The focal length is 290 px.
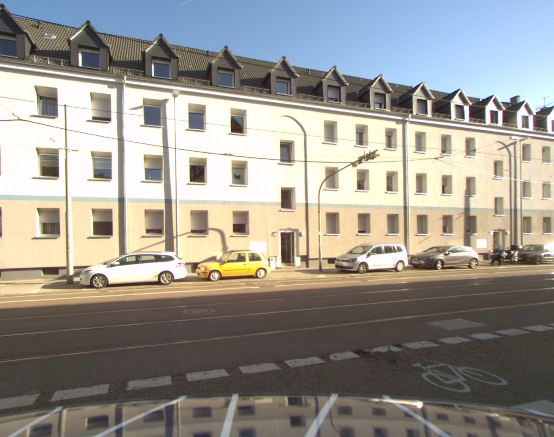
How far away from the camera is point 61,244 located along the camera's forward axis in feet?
44.2

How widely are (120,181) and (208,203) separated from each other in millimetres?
4873

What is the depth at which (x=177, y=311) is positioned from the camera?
740 centimetres

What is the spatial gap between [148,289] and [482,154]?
27625 millimetres

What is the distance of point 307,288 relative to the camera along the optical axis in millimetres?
11101

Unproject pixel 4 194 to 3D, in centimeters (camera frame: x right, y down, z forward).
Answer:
(-1329, -121, 1265)

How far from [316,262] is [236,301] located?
11.7 meters

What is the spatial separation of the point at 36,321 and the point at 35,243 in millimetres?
9450

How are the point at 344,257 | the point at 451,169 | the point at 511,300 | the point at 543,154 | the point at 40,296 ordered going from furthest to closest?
the point at 543,154 > the point at 451,169 > the point at 344,257 > the point at 40,296 > the point at 511,300

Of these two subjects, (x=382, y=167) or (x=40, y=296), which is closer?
(x=40, y=296)

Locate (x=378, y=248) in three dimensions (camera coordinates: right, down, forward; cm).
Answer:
(547, 178, 1725)

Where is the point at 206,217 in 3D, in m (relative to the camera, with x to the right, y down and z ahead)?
(-4.34, -0.03, 17.13)

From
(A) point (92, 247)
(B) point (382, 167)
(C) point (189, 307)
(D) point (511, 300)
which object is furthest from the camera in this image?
(B) point (382, 167)

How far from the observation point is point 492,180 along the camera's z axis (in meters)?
27.2

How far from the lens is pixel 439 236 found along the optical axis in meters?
24.3

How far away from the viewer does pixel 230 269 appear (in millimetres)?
13613

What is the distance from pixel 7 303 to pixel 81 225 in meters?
6.04

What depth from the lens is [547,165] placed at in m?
30.2

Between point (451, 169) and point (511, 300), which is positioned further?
point (451, 169)

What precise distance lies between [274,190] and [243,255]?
601 centimetres

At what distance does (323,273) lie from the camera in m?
16.5

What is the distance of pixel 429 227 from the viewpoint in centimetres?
2396

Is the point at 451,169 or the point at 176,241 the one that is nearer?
the point at 176,241
